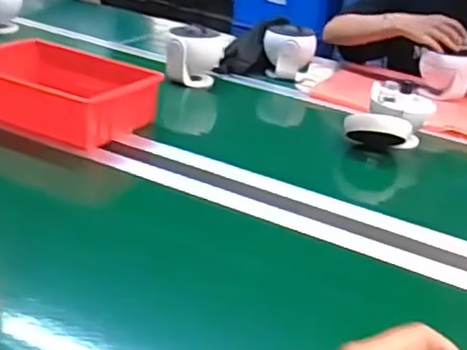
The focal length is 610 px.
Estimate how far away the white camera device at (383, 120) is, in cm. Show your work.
Opposite edges: (347, 115), (431, 115)
Real span ≈ 15.3 cm
Span in the image = 431 - 347 = 84 px
Distance = focal length · real span / span in the image = 610 · 15.3 / 84 = 111.1 cm
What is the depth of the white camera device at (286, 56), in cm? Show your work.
Opposite edges: (290, 24), (290, 80)
Real span ≈ 13.0 cm
Span in the image = 80 - 24 = 56 px
Distance = focal length · real span / span in the image = 610 · 13.0 / 56 = 141.6 cm
